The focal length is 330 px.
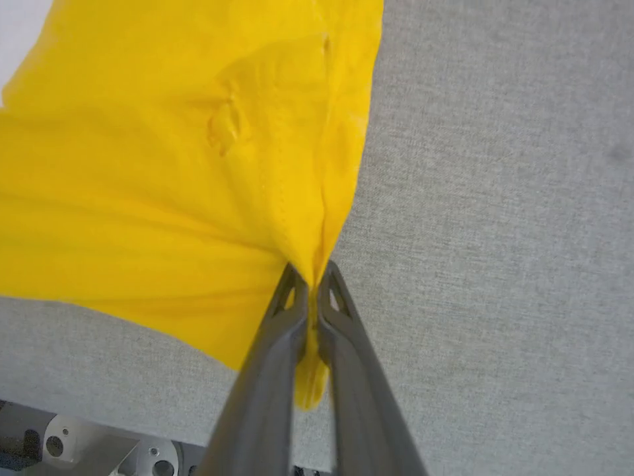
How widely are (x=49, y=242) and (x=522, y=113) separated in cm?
22.1

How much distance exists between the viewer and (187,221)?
14.0cm

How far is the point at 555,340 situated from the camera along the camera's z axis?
0.155 m

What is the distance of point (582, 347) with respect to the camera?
156 millimetres

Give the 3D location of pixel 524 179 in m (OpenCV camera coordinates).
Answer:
(0.091, -0.026, 0.147)

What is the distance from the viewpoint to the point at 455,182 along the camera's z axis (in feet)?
0.477

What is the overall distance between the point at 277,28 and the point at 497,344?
170 mm

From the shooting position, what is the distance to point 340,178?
12.9 cm

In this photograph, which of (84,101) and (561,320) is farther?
(561,320)

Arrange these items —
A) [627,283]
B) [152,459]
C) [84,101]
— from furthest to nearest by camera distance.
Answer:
[152,459]
[627,283]
[84,101]

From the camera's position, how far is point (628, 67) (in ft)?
0.480

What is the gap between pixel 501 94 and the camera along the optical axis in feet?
0.471

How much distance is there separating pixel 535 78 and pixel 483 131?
0.108 feet

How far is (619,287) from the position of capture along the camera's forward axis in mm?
154

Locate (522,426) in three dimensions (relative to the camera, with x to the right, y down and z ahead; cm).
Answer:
(10.0, 9.2, 16.1)

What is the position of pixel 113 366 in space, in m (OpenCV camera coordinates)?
(-0.104, 0.066, 0.160)

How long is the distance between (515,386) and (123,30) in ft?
0.784

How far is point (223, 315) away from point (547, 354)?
152 mm

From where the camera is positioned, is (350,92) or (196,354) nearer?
(350,92)

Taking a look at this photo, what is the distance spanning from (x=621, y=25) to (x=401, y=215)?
13.2 cm

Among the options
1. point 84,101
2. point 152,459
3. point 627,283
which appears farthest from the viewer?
point 152,459

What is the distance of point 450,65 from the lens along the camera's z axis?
5.58 inches

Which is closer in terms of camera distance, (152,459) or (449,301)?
(449,301)
